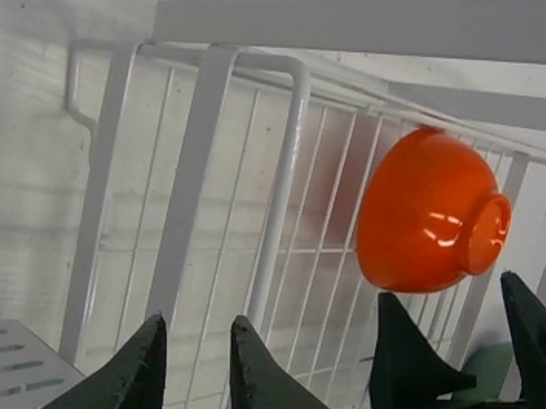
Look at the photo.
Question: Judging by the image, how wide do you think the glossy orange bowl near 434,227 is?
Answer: About 9.3 cm across.

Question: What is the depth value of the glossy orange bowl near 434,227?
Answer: Roughly 35.0 cm.

